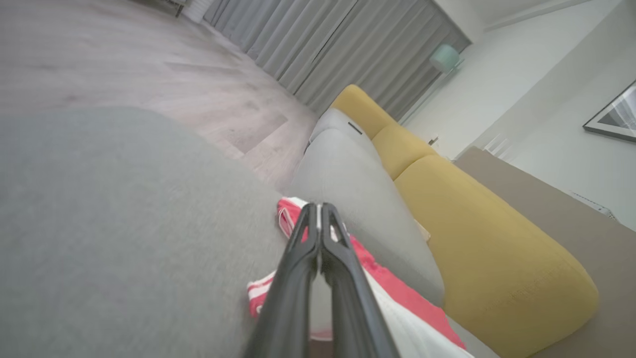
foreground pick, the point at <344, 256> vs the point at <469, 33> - the point at <344, 256>
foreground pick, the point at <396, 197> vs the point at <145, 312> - the point at <145, 312>
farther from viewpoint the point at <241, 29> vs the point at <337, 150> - the point at <241, 29>
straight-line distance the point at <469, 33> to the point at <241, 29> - 312.3 cm
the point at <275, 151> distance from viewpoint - 157.6 cm
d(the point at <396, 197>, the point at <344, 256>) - 116.1 cm
